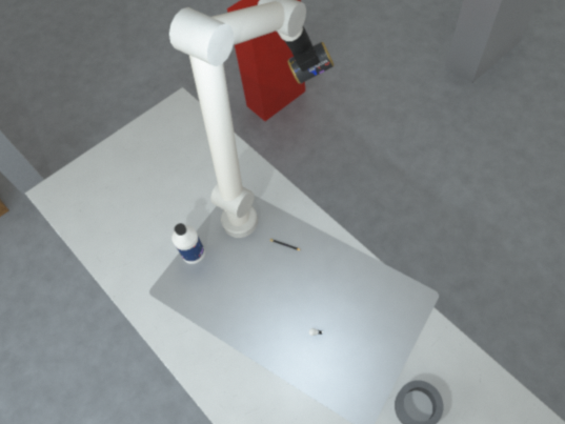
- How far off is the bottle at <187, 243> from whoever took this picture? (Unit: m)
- 1.34 m, roughly.
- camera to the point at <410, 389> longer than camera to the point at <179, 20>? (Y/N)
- Y.
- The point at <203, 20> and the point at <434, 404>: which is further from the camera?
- It would be the point at <434, 404>.
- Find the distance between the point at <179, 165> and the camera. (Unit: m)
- 1.61 m.
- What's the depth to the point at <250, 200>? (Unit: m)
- I'd say 1.37 m.
